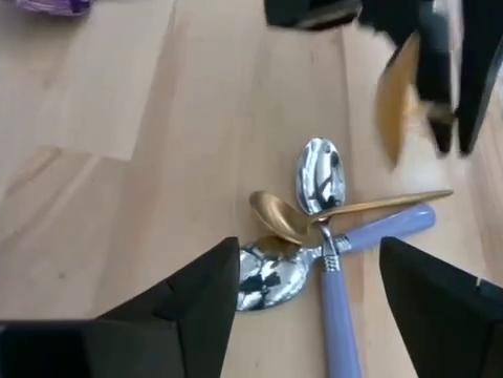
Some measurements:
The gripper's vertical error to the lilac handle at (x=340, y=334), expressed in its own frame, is 0.08 meters down.
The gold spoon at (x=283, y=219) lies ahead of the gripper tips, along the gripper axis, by 0.07 meters.
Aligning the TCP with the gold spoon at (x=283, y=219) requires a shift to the left.
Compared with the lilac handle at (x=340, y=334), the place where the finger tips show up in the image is higher.
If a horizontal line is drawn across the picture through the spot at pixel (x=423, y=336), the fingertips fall above it.
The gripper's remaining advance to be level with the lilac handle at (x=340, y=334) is 0.04 meters.
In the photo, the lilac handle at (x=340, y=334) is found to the right of the gripper.
